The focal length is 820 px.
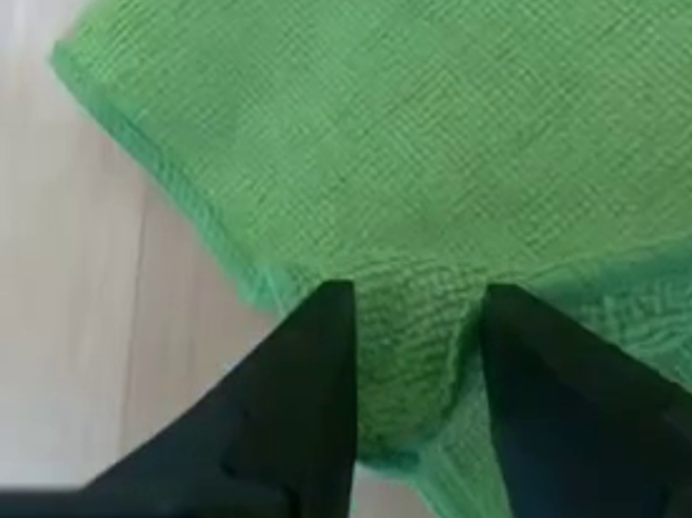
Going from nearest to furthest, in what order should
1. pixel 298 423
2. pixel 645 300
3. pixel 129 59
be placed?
pixel 298 423, pixel 645 300, pixel 129 59

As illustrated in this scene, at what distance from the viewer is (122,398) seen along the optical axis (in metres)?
0.170

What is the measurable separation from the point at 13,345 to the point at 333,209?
8.5 cm

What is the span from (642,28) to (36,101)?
0.139m

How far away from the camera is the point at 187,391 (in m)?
0.164

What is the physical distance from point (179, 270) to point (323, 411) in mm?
103

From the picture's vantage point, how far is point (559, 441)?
79 millimetres

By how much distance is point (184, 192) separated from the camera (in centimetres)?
16.1

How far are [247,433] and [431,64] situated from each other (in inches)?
3.83

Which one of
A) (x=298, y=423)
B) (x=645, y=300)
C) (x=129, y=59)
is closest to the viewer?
(x=298, y=423)

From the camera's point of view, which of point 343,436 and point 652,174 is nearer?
point 343,436

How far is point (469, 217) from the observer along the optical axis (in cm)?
14.0

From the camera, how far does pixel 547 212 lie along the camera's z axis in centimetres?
13.5

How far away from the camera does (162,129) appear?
163 mm

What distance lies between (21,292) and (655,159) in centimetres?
13.8

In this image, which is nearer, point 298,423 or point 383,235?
point 298,423

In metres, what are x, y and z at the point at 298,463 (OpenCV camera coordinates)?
(-0.004, 0.015, 0.063)

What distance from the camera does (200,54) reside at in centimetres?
16.3

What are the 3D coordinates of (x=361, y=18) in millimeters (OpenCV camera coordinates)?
(3, -46, 154)

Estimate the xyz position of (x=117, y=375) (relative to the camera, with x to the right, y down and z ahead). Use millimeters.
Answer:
(-47, 24, 171)

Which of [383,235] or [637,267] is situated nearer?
[637,267]

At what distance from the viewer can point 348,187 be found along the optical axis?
5.86 inches
